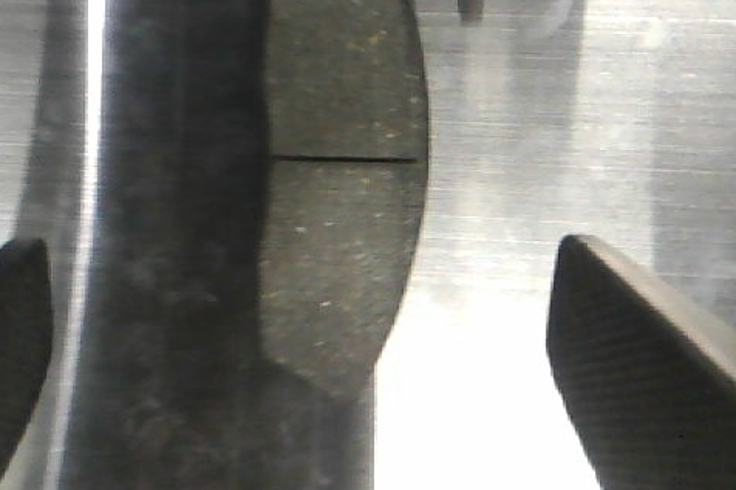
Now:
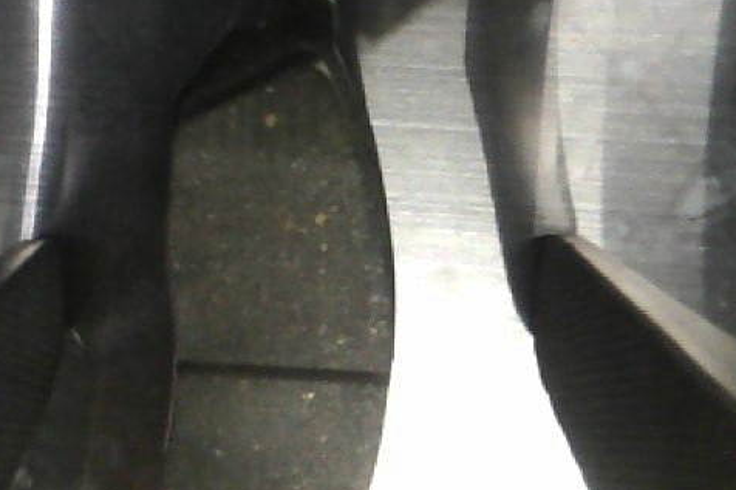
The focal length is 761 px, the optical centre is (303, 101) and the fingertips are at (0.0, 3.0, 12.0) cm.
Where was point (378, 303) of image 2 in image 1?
[416, 104]
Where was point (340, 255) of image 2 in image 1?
[388, 68]
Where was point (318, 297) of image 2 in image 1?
[373, 101]
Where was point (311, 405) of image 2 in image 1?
[368, 188]
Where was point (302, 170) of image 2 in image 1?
[360, 4]
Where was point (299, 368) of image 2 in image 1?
[360, 158]
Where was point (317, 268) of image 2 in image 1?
[372, 78]
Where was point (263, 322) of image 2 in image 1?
[333, 122]
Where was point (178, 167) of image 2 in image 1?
[273, 6]
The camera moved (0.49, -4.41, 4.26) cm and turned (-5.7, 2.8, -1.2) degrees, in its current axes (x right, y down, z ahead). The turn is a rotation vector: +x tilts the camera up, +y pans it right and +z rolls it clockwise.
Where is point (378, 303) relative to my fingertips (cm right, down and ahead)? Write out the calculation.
Match in image 1: (416, 104)
Lens distortion: small
Corrected for the turn = (416, 104) rotated by (5.7, -2.8, 1.2) degrees = (379, 30)
Shift in y = 30 - 303 = -273 px
Pixels from centre = 30 - 101 = -71 px
Depth = (focal length * move down - pixels from centre * move ahead) / shift = (761 * (-4.41) - (-71) * 4.26) / (-273) = (-3356.01 - (-302.46)) / (-273) = -3053.55 / (-273) = 11.2 cm
Right of the camera = (x - centre x) * depth / focal length = (378 - 303) * 11.2 / 761 = 1.1 cm
Down from the camera = (y - centre y) * depth / focal length = (303 - 101) * 11.2 / 761 = 3.0 cm
Offset = (right, down, depth) - fingertips = (1.1, 3.0, 11.2) - (0.0, 3.0, 12.0) = (1.1, 0.0, -0.8) cm
Between the fingers? yes
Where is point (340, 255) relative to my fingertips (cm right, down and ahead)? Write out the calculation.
Match in image 1: (388, 68)
Lens distortion: small
Corrected for the turn = (388, 68) rotated by (5.7, -2.8, 1.2) degrees = (353, -7)
Shift in y = -7 - 255 = -262 px
Pixels from centre = -7 - 101 = -108 px
Depth = (focal length * move down - pixels from centre * move ahead) / shift = (761 * (-4.41) - (-108) * 4.26) / (-262) = (-3356.01 - (-460.08)) / (-262) = -2895.93 / (-262) = 11.1 cm
Right of the camera = (x - centre x) * depth / focal length = (340 - 303) * 11.1 / 761 = 0.5 cm
Down from the camera = (y - centre y) * depth / focal length = (255 - 101) * 11.1 / 761 = 2.2 cm
Offset = (right, down, depth) - fingertips = (0.5, 2.2, 11.1) - (0.0, 3.0, 12.0) = (0.5, -0.8, -0.9) cm
Between the fingers? maybe
